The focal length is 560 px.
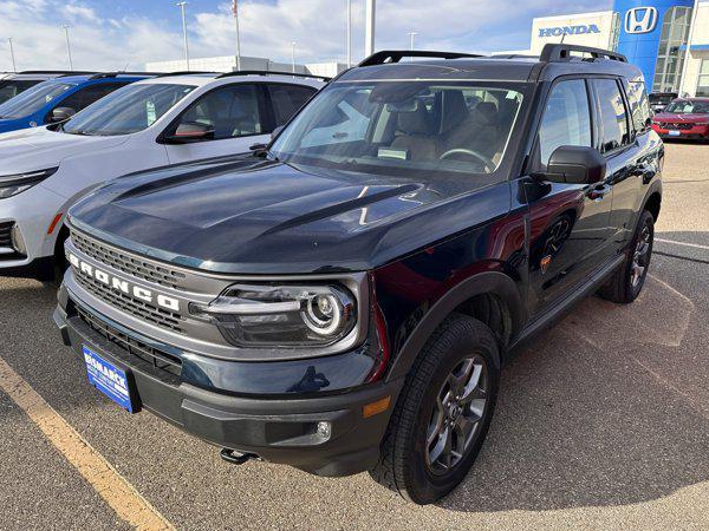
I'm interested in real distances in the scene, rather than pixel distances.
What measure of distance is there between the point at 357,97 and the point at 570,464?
95.0 inches

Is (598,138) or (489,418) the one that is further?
(598,138)

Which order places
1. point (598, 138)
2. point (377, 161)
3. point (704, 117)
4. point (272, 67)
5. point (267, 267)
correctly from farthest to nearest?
1. point (272, 67)
2. point (704, 117)
3. point (598, 138)
4. point (377, 161)
5. point (267, 267)

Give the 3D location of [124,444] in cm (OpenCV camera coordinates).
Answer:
(-113, 88, 278)

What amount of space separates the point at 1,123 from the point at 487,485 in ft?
25.0

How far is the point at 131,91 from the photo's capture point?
19.1 ft

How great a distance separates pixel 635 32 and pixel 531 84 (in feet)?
143

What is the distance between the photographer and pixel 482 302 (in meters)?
2.58

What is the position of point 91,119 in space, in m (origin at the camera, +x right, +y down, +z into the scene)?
(-2.57, -1.43, 5.49)

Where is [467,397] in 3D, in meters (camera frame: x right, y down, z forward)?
(0.50, 0.58, 2.47)

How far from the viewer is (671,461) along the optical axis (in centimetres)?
272

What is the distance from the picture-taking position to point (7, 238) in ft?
13.3

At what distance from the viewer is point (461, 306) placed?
96.0 inches

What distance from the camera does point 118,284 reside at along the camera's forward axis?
2.19 metres

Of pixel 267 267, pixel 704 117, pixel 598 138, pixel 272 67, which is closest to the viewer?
pixel 267 267

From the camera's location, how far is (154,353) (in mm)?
2096

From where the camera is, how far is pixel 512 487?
2.53m

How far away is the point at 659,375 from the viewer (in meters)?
3.53

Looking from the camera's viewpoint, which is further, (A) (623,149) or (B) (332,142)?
(A) (623,149)

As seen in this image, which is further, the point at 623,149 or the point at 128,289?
the point at 623,149

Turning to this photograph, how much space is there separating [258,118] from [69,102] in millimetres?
3694

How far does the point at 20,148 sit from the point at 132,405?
3350 mm

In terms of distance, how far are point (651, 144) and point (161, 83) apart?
4.69m
